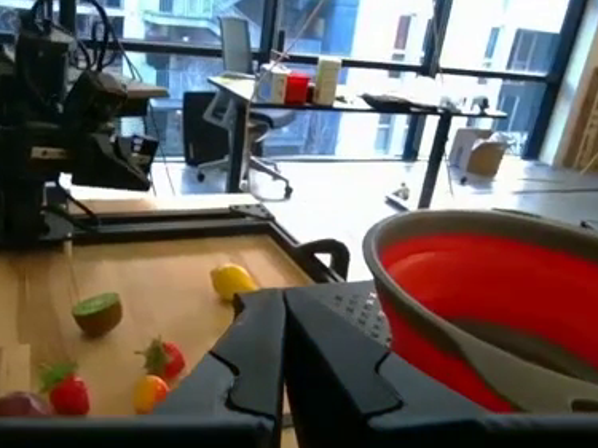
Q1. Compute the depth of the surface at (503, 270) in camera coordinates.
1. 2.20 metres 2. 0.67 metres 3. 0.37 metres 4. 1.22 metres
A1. 3. 0.37 metres

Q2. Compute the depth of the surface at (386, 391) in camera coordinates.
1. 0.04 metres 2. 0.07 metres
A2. 2. 0.07 metres

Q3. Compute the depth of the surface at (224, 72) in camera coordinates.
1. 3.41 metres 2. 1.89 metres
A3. 1. 3.41 metres

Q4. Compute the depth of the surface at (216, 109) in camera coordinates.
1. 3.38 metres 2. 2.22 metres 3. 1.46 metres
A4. 1. 3.38 metres

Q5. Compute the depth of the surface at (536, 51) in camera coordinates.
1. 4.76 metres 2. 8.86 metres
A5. 1. 4.76 metres

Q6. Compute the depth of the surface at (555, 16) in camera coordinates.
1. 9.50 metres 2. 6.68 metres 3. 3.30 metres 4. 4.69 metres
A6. 4. 4.69 metres

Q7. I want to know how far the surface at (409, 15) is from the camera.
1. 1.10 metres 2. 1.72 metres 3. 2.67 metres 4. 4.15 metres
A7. 4. 4.15 metres

